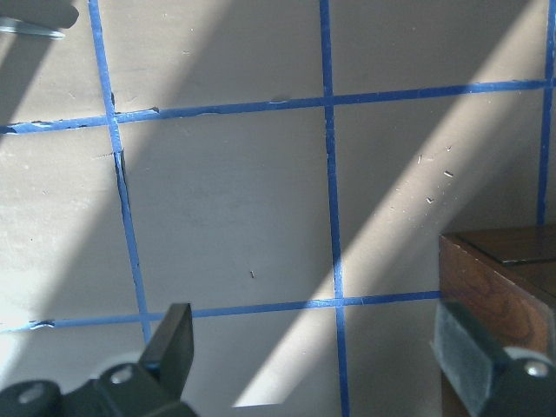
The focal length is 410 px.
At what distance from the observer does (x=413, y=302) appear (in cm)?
48.6

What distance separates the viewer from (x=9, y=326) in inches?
19.19

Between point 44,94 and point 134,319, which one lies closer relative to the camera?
point 44,94

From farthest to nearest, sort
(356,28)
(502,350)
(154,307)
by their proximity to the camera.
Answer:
(154,307)
(356,28)
(502,350)

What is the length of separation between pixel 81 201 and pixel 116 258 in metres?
0.075

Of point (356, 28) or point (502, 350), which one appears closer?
point (502, 350)

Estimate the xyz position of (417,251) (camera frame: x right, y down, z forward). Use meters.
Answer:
(0.154, 0.052, 0.473)

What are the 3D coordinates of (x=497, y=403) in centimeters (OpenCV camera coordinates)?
(4.2, 3.9, 7.9)

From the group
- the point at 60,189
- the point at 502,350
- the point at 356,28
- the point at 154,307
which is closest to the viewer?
the point at 502,350

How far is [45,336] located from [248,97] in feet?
1.234

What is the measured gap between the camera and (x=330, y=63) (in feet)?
1.405

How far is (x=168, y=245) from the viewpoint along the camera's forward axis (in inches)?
18.43

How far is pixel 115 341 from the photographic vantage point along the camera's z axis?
49.4cm

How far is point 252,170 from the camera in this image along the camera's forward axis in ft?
1.481

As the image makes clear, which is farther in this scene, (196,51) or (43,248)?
(43,248)

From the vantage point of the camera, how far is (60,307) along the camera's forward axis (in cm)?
48.3

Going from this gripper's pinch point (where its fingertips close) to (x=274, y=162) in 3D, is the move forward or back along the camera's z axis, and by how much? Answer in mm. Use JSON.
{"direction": "forward", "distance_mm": 290}

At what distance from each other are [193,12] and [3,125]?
23.9 cm

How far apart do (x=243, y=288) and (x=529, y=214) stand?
34.1 centimetres

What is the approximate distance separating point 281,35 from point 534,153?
0.307 meters

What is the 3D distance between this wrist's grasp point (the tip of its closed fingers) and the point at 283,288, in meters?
0.328

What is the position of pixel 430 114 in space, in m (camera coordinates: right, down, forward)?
(0.158, -0.101, 0.440)

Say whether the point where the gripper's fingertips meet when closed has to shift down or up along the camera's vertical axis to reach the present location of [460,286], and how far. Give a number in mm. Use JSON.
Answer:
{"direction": "down", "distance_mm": 45}

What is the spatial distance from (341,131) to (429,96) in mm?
100

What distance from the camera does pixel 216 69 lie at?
0.428 meters

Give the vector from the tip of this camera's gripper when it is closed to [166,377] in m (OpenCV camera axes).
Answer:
(-0.044, 0.008, -0.047)

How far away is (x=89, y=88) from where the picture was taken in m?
0.431
